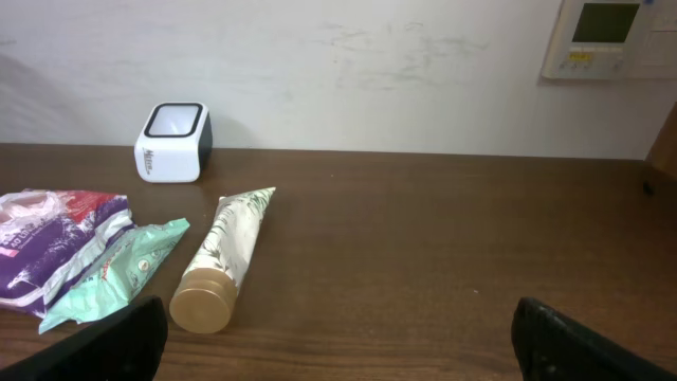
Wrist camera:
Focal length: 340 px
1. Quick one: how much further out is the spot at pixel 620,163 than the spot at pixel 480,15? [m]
0.108
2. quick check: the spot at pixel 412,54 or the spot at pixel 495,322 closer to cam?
spot at pixel 495,322
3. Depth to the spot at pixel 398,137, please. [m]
0.620
